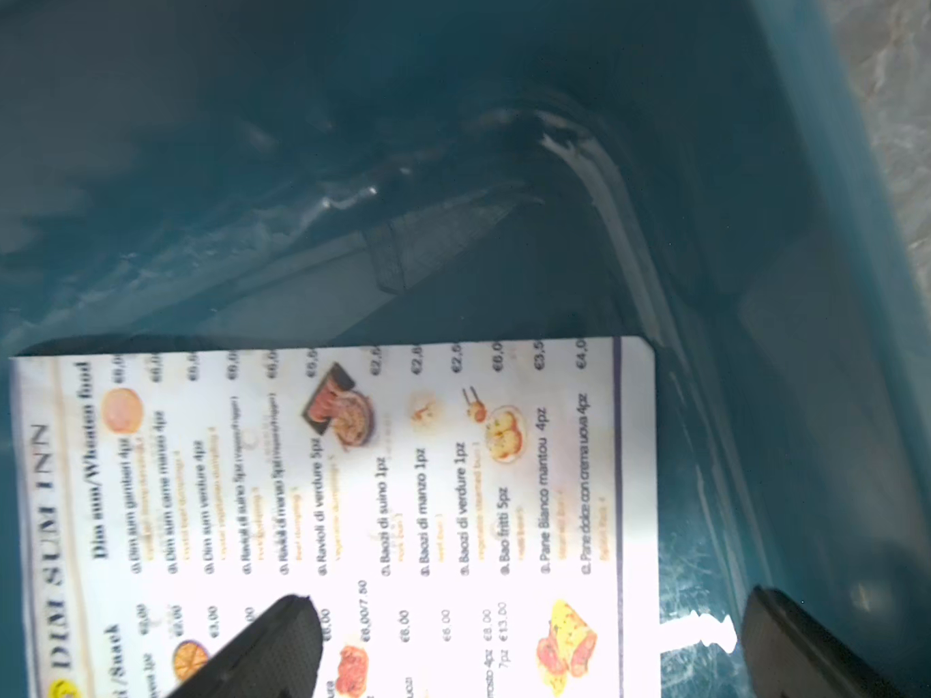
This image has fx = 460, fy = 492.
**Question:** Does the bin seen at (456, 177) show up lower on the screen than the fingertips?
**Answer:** no

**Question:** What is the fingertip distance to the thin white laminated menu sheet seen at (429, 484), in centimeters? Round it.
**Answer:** 5

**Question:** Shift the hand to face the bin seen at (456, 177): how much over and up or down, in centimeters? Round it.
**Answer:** left 2, then up 7

